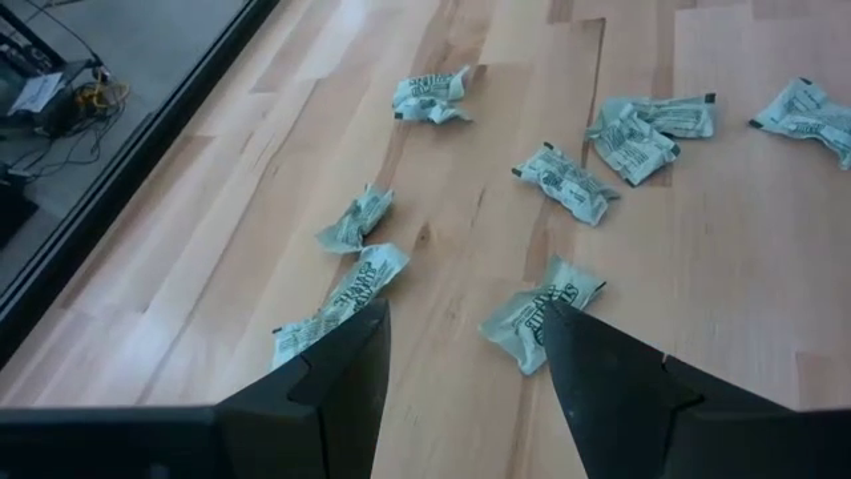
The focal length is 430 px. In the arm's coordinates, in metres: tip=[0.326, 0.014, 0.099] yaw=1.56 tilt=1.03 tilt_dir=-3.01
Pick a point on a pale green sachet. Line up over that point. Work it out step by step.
Pale green sachet: at (548, 170)
Going straight down, the gripper lands at: (507, 424)
Offset right in the picture ≈ 0.038 m
Offset up in the picture ≈ 0.124 m
Picture right, in the arm's axes = (cos(yaw), sin(yaw)) = (cos(1.56), sin(1.56)) = (0.011, 1.000)
Picture up, in the arm's axes = (-sin(yaw), cos(yaw)) = (-1.000, 0.011)
Move = offset right * picture right + offset up * picture up = 0.038 * (0.011, 1.000) + 0.124 * (-1.000, 0.011) = (-0.124, 0.039) m
Goal = tip + move = (0.326, 0.014) + (-0.124, 0.039) = (0.202, 0.053) m
Length of the move = sqrt((-0.124)^2 + 0.039^2) = 0.130 m
Lined up before the move (within 0.02 m)? 0.130 >= 0.02, so no
